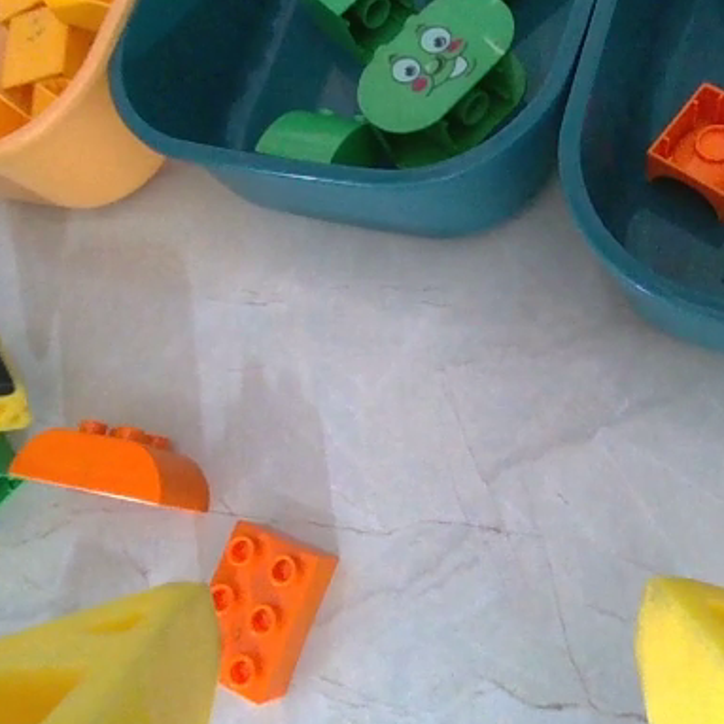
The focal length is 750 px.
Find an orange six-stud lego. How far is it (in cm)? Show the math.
Location: (269, 611)
Endpoints: (227, 688), (288, 537)
Size in pixels = √((288 − 227)² + (688 − 537)²) = 163 px
Physical size ≈ 4.9 cm
Depth = focal length × physical size / size in pixels = 750 × 4.9 / 163 = 22.5 cm
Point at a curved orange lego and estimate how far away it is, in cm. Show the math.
Location: (110, 465)
Endpoints: (24, 442), (204, 478)
Size in pixels = √((204 − 24)² + (478 − 442)²) = 184 px
Physical size ≈ 6.3 cm
Depth = focal length × physical size / size in pixels = 750 × 6.3 / 184 = 25.7 cm
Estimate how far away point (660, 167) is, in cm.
24.4
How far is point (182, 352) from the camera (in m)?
0.292
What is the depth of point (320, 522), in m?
0.256
